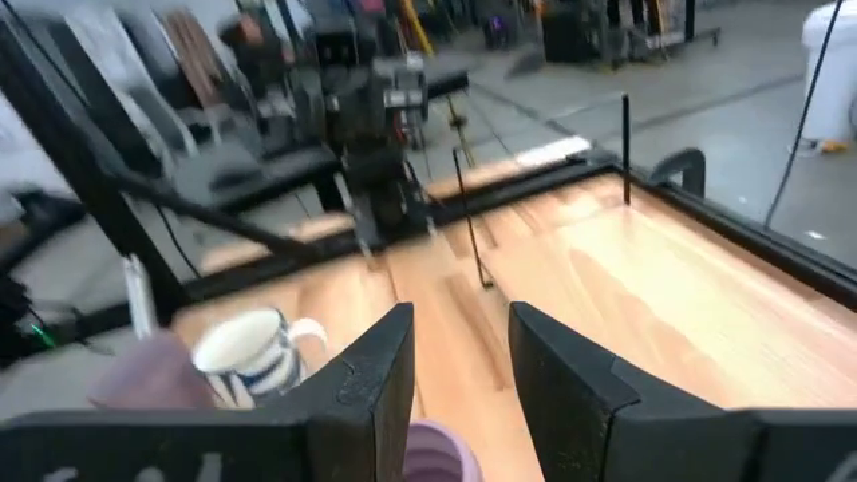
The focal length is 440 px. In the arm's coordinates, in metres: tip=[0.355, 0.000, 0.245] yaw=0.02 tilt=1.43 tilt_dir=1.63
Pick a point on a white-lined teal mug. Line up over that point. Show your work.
White-lined teal mug: pixel (248, 360)
Where the gripper would land: below the picture
Error right in the picture ≈ -0.197 m
Error up in the picture ≈ 0.179 m
Picture right, in the arm's axes = (cos(yaw), sin(yaw)) = (cos(0.02), sin(0.02)) = (1.000, 0.020)
Picture up, in the arm's axes = (-sin(yaw), cos(yaw)) = (-0.020, 1.000)
Move = error right × picture right + error up × picture up = -0.197 × (1.000, 0.020) + 0.179 × (-0.020, 1.000) = (-0.201, 0.175) m
New position = tip + move = (0.355, 0.000) + (-0.201, 0.175) = (0.154, 0.175) m
Length of the move = √((-0.201)² + 0.175²) = 0.267 m
Lined up already (within 0.02 m)? 0.267 ≥ 0.02, so no
